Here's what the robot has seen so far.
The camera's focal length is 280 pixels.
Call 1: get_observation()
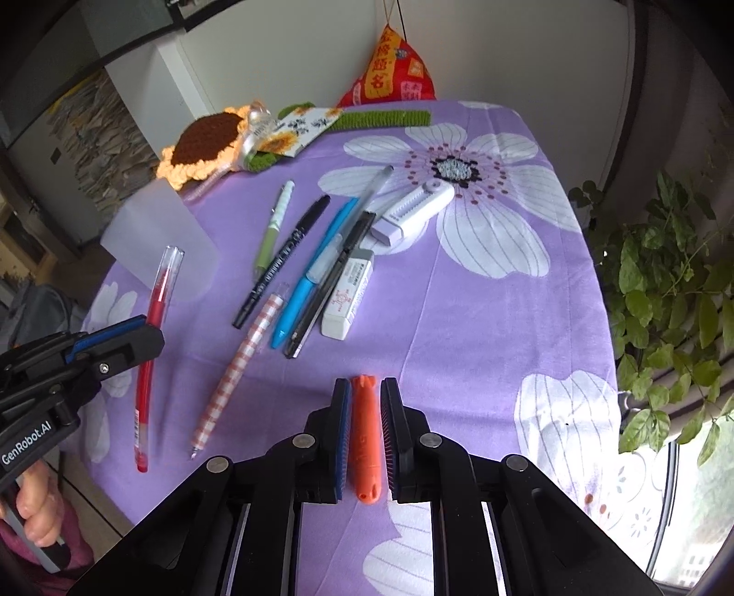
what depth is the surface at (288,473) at 64 mm.
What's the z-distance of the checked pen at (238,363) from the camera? 172 mm.
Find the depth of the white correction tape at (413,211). 197 mm.
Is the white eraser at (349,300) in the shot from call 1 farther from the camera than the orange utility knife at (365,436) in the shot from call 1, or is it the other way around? The white eraser.
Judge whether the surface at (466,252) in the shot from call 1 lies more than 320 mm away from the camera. No.
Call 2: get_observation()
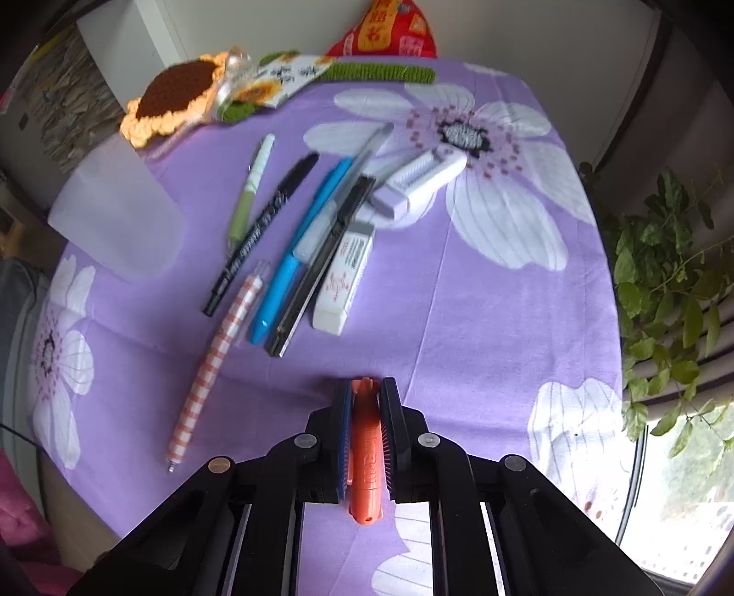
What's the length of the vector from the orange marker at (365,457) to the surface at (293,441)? 43 mm.
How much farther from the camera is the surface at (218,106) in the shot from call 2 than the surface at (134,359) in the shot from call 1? 94 mm.
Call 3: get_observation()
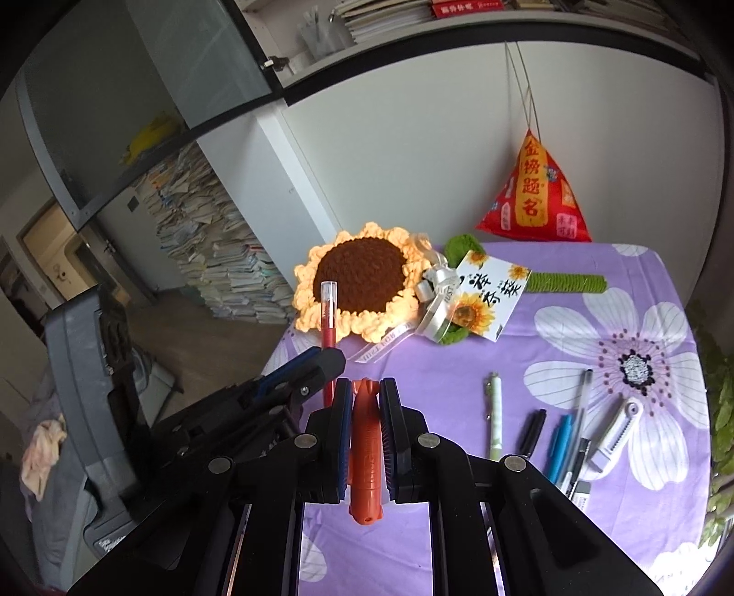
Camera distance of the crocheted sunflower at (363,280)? 342 mm.
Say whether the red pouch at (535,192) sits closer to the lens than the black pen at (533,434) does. No.
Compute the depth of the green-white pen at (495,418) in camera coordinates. 230 mm.
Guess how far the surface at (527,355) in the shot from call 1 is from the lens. 143 mm.
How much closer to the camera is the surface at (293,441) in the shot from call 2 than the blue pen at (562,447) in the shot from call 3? 102 mm.
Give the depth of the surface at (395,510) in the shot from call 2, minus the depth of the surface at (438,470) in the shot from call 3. 44 mm.
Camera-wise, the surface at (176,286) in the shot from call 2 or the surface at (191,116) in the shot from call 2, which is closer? The surface at (176,286) in the shot from call 2.
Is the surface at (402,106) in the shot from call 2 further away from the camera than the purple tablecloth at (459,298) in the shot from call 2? Yes.
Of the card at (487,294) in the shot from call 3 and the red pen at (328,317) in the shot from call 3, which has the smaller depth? The red pen.
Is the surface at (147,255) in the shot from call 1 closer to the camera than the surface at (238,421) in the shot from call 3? No.
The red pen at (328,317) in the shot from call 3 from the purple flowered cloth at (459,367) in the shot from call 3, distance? 173 mm.
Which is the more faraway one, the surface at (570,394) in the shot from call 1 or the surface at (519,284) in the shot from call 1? The surface at (519,284) in the shot from call 1.
